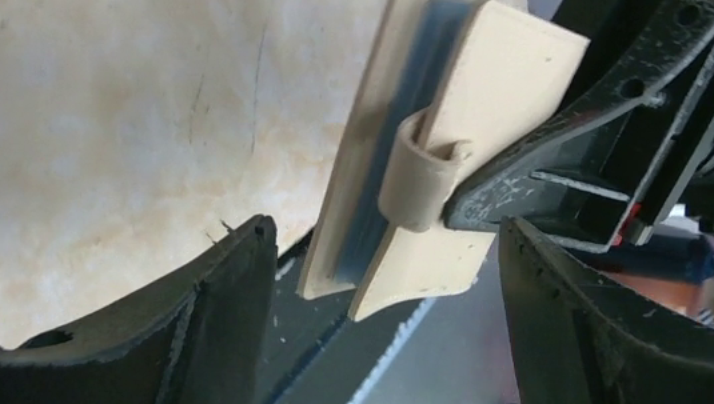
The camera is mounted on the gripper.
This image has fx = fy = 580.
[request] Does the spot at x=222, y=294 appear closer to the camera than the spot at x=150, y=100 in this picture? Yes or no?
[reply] Yes.
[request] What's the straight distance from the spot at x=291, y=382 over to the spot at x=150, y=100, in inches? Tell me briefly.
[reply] Roughly 7.0 in.
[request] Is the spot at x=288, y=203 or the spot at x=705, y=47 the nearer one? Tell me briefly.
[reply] The spot at x=705, y=47, I think.
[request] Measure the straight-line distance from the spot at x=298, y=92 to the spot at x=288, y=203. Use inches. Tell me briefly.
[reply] Best guess: 2.5 in.
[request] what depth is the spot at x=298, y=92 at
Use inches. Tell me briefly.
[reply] Roughly 12.7 in.
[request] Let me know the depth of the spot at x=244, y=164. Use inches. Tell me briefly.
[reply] The spot at x=244, y=164 sits about 11.6 in away.
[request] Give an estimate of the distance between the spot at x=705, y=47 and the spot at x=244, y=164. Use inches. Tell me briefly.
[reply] approx 8.3 in
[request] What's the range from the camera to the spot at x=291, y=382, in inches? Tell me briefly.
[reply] Close to 13.2 in.
